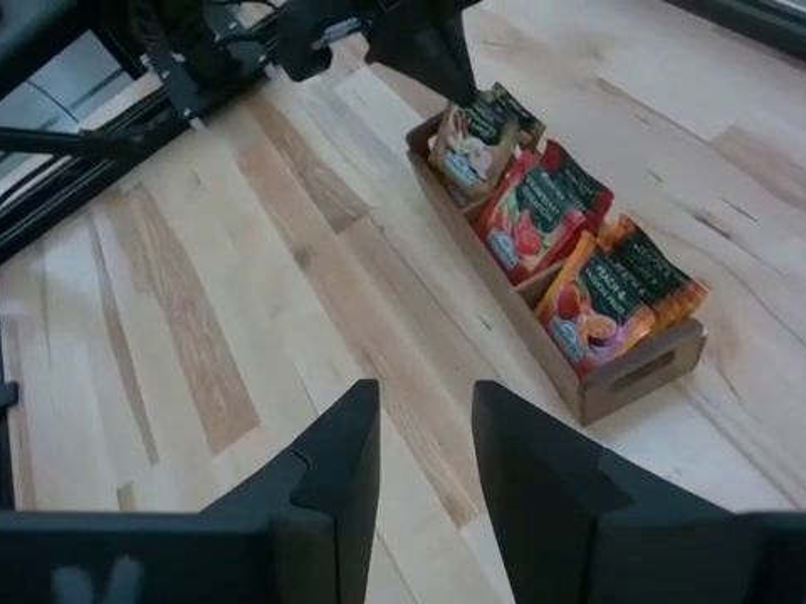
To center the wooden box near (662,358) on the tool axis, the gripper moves 14.3 centimeters to the right and 7.3 centimeters down.
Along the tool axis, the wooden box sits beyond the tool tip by 16.8 centimeters.
